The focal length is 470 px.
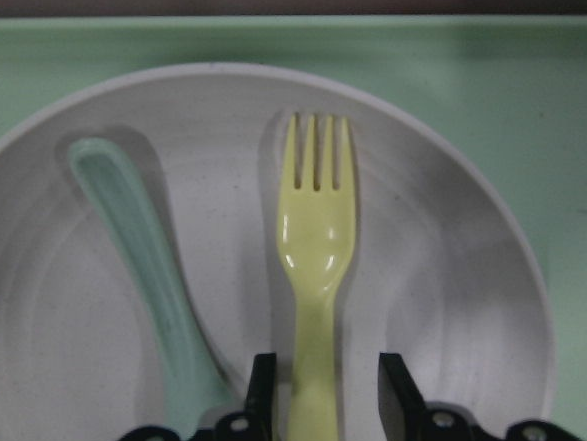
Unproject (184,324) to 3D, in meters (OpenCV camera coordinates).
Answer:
(-0.036, 0.035, 0.156)

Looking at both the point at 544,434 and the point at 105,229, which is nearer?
the point at 544,434

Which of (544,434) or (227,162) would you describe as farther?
(227,162)

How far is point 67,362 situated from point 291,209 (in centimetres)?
9.6

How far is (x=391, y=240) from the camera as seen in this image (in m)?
0.156

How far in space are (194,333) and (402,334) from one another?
2.84 inches

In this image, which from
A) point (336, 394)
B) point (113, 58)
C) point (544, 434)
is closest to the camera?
point (544, 434)

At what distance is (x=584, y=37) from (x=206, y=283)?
149 millimetres

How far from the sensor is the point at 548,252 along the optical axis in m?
0.166

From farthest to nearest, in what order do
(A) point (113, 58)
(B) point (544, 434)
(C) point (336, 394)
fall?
(C) point (336, 394), (A) point (113, 58), (B) point (544, 434)

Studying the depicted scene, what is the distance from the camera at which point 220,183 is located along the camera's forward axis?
0.151 m

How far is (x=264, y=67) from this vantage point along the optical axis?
0.123 m

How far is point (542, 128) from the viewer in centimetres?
15.6

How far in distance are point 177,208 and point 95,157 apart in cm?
2.9

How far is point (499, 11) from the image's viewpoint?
149 mm

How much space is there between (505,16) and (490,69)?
0.054 feet

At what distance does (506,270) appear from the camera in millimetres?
144

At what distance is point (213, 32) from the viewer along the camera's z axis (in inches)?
5.69

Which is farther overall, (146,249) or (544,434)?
(146,249)

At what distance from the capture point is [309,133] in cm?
14.0

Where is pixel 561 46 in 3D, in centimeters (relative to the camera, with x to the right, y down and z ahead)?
(8.8, -5.7, 15.1)

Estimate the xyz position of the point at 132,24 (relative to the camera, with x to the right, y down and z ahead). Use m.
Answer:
(-0.050, -0.061, 0.143)
